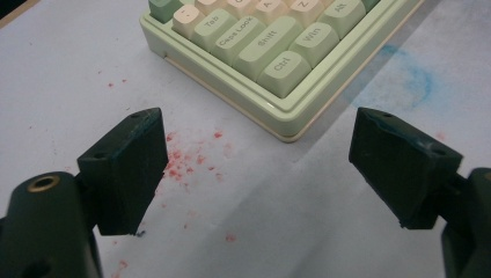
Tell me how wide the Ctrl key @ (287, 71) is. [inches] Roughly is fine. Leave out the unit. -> 1
